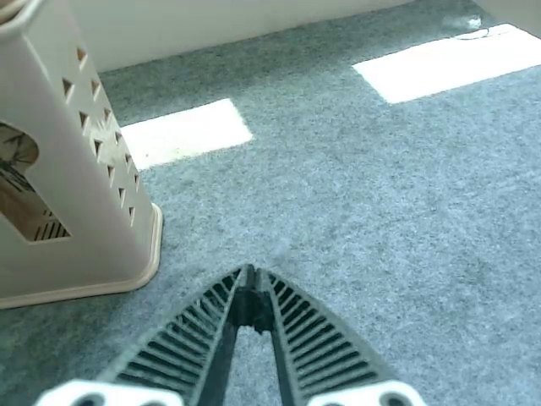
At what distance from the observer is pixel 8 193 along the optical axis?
17.3 cm

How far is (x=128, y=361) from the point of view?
0.272 feet

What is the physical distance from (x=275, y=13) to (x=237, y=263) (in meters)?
0.339

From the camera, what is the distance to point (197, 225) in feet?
0.891

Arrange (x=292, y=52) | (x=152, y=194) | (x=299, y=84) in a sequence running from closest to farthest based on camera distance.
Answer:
(x=152, y=194) → (x=299, y=84) → (x=292, y=52)

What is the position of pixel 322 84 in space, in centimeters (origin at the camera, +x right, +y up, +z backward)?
(4.3, 12.2, -39.0)

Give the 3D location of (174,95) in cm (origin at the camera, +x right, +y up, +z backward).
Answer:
(-10.7, 10.9, -38.7)

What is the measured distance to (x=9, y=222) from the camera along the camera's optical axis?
0.184m

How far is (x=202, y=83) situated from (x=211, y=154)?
0.382 feet

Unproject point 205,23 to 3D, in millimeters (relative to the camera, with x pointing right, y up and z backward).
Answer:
(-84, 204, -434)

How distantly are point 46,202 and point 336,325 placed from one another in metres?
0.148

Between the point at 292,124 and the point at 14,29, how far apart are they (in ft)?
0.794

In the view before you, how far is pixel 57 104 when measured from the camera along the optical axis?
0.151 meters

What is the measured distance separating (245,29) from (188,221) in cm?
28.7

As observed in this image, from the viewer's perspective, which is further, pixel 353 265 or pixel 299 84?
pixel 299 84

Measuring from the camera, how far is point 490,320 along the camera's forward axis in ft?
0.715

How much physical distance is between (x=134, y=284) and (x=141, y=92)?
232 mm

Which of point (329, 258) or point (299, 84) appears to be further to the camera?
point (299, 84)

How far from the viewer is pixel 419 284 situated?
23.4 cm

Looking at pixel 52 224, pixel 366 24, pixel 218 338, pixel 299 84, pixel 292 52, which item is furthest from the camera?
pixel 366 24

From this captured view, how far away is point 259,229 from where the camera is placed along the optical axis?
10.52 inches

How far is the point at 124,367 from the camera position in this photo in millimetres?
81

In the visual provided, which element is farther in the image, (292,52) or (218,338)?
(292,52)
